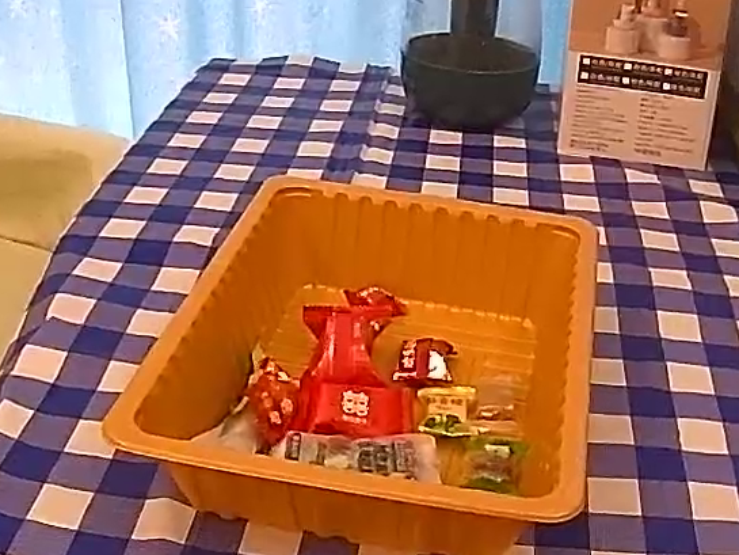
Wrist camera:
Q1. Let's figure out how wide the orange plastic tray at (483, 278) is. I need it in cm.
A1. About 21 cm.

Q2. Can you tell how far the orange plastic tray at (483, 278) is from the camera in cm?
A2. About 64 cm.

